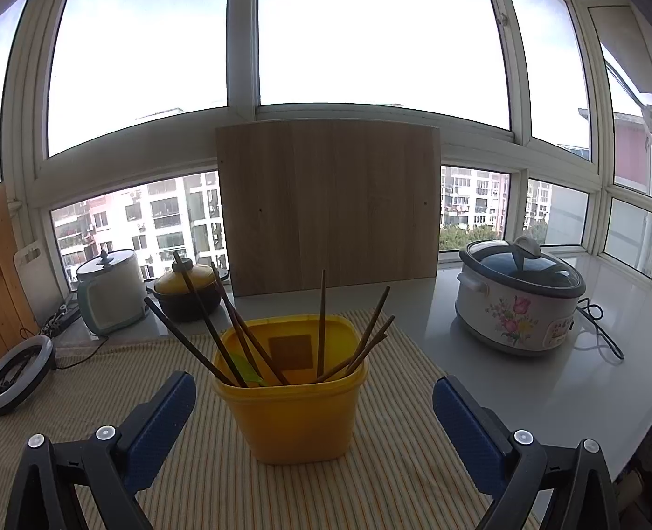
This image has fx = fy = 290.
less depth (pixel <357, 250> vs pixel <221, 496>): pixel <221, 496>
farther of pixel <495, 145> and pixel <112, 304>: pixel <495, 145>
closest to lens, pixel <108, 240> or pixel <173, 481>: pixel <173, 481>
camera range to pixel <317, 129>: 0.604 m
distance from pixel <108, 240> to pixel <221, 496>: 0.757 m
